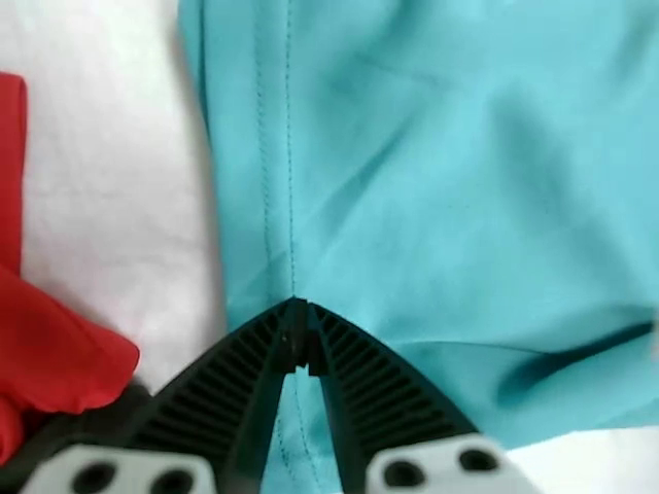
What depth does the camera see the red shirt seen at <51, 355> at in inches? roughly 5.0 inches
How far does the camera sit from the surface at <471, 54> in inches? roughly 4.6 inches
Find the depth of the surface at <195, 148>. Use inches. roughly 5.3 inches
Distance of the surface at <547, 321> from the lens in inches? roughly 5.6 inches
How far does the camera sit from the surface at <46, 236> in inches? roughly 5.6 inches
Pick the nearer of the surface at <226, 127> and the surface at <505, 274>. the surface at <226, 127>
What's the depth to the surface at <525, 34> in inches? roughly 4.6 inches
